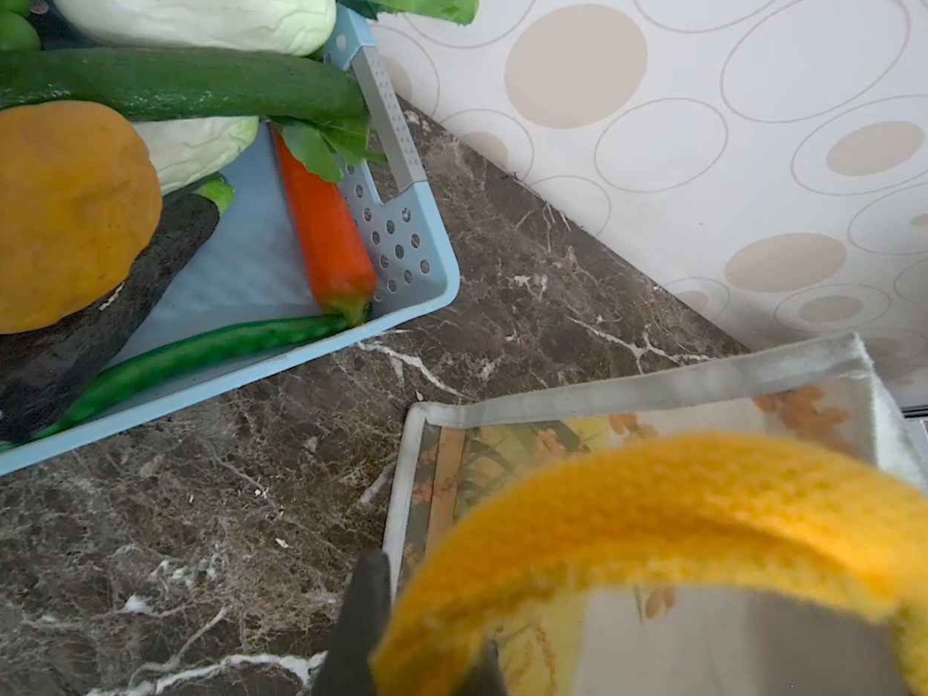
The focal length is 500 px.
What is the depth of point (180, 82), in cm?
22.1
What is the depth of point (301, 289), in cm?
29.8
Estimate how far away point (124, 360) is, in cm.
24.2
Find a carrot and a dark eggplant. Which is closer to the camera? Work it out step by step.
Carrot: at (333, 250), depth ≈ 28.2 cm
Dark eggplant: at (15, 380), depth ≈ 17.5 cm
Depths: 17.5 < 28.2
Answer: dark eggplant
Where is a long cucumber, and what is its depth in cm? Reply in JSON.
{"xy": [189, 82], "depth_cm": 22.3}
